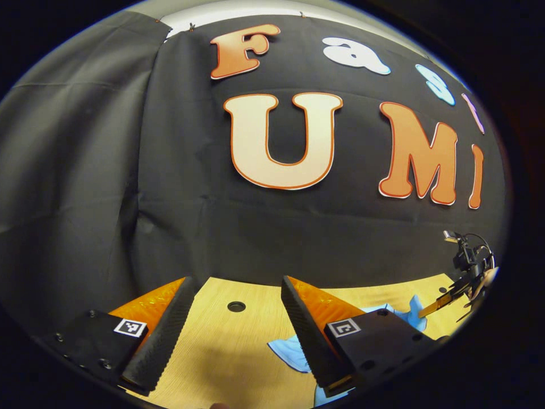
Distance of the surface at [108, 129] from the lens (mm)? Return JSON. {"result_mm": 297}
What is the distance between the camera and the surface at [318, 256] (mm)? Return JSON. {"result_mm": 551}
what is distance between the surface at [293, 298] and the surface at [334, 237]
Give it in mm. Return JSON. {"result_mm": 448}
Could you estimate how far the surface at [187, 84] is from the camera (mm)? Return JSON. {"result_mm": 450}
